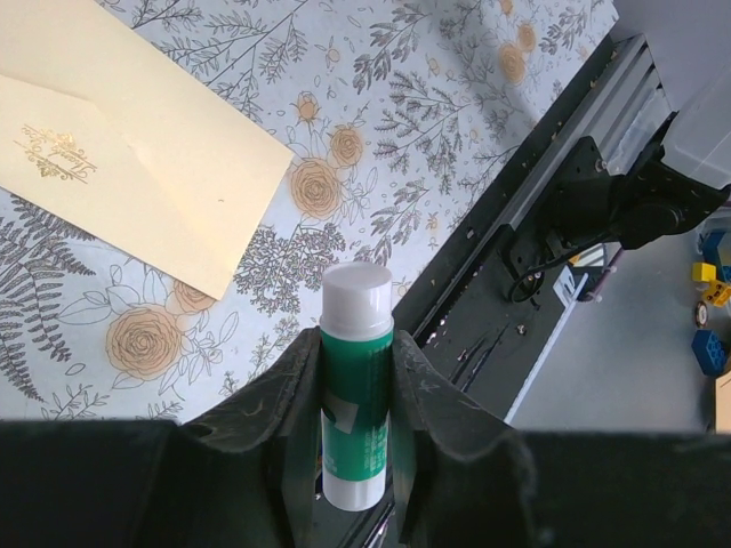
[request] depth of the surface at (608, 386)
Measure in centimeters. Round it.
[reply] 55 centimeters
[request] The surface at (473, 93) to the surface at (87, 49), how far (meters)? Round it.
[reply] 0.30 meters
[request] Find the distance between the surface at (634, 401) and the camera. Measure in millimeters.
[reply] 589 millimeters
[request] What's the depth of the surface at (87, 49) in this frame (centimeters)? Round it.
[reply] 26 centimeters
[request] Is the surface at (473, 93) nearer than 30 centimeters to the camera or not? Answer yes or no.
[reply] no
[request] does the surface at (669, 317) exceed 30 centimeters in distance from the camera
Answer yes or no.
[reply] yes
